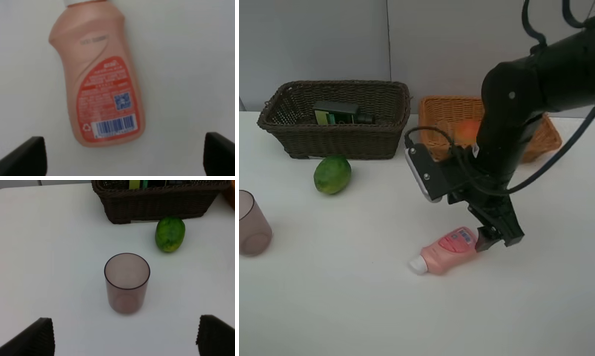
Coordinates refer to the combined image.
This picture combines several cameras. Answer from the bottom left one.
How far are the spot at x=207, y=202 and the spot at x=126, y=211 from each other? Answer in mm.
I'd say 185 millimeters.
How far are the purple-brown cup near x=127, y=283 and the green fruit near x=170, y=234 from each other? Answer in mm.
I'd say 141 millimeters.
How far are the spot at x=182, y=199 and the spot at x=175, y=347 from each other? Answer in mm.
I'd say 312 millimeters.
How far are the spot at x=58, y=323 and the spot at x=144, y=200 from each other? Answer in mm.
I'd say 310 millimeters.
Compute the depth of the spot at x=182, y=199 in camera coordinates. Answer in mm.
I'd say 496 millimeters.
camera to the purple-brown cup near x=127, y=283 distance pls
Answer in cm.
It's roughly 38.9 centimeters from the lens.
